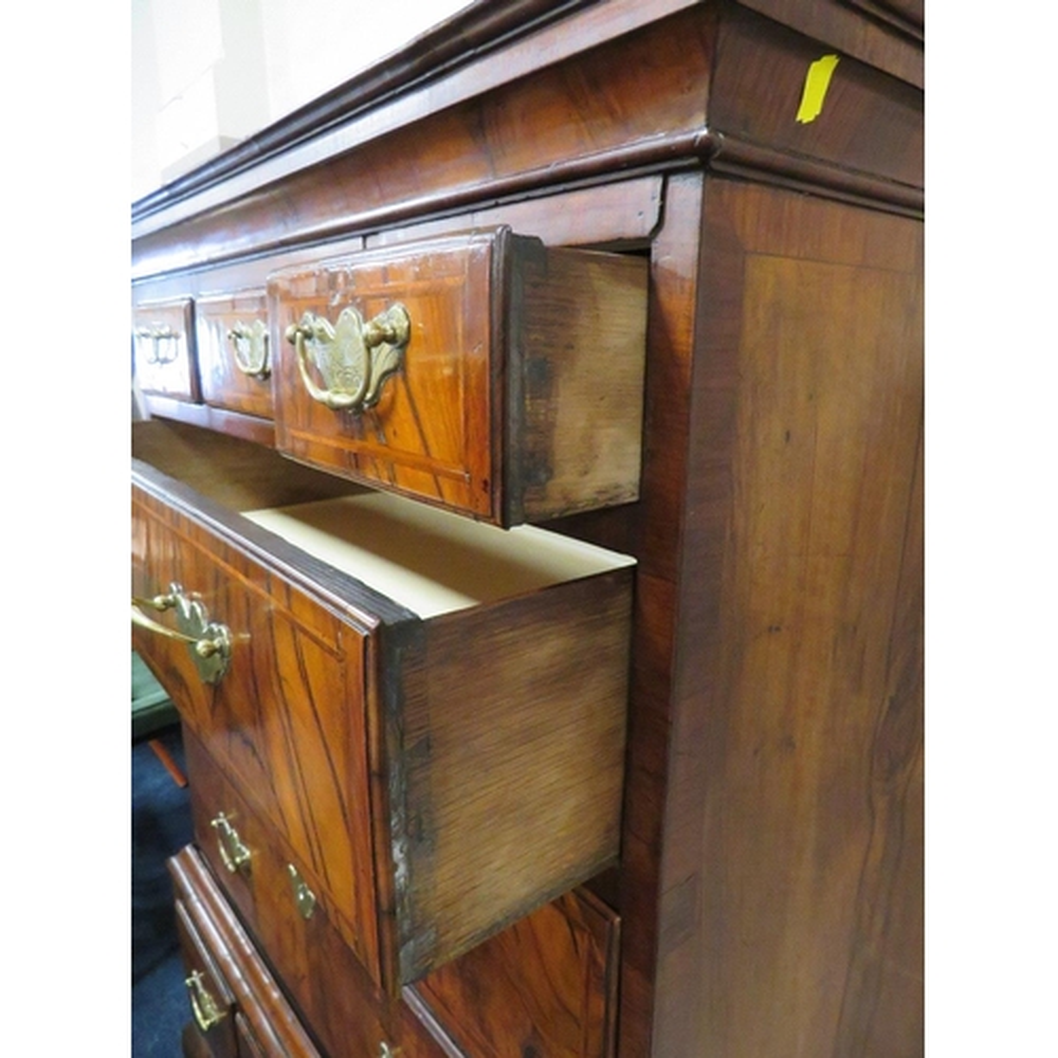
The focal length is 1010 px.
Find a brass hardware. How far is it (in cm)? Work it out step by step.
Location: (350, 354)
Edges: (301, 371), (409, 335)
Size in the image = √((409 − 301)² + (371 − 335)²) = 114 px
Actual size ≈ 7.4 cm
Distance from the camera = focal length × actual size / size in the image = 1010 × 7.4 / 114 = 65.6 cm
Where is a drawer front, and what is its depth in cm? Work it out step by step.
Location: (269, 703)
Edges: (138, 491), (375, 970)
Size in the image = √((375 − 138)² + (970 − 491)²) = 534 px
Actual size ≈ 35.7 cm
Distance from the camera = focal length × actual size / size in the image = 1010 × 35.7 / 534 = 67.5 cm
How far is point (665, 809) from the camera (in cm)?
67.7
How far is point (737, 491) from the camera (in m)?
0.65
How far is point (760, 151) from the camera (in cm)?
58.1
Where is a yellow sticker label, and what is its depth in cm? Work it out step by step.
Location: (815, 87)
Edges: (803, 123), (828, 56)
Size in the image = √((828 − 803)² + (123 − 56)²) = 72 px
Actual size ≈ 4.2 cm
Distance from the camera = focal length × actual size / size in the image = 1010 × 4.2 / 72 = 58.9 cm
